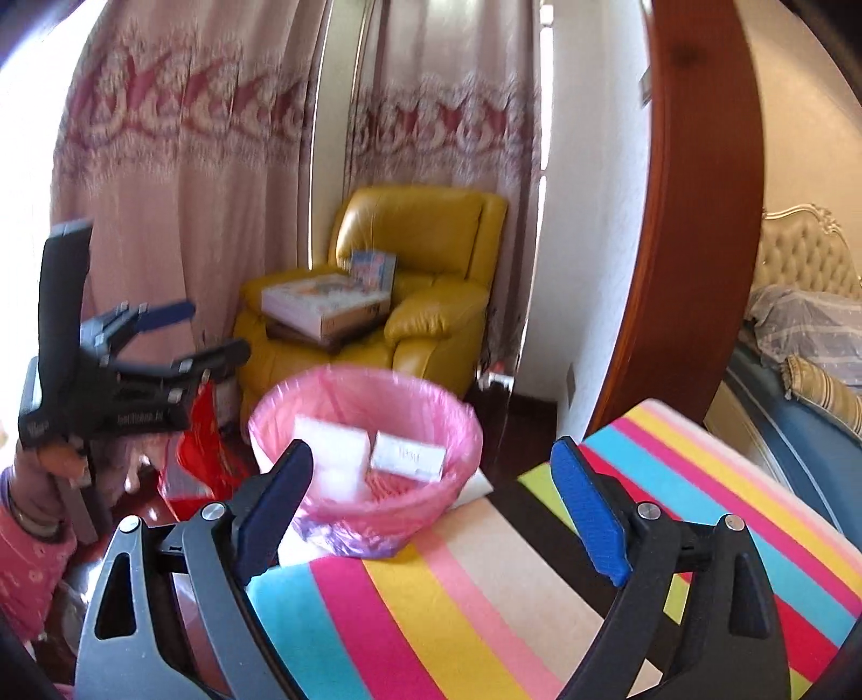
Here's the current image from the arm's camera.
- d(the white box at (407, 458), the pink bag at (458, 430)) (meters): 0.084
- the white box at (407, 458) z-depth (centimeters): 29.6
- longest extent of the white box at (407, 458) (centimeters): 6.8
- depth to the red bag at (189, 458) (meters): 0.635
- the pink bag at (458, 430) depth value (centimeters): 36.1
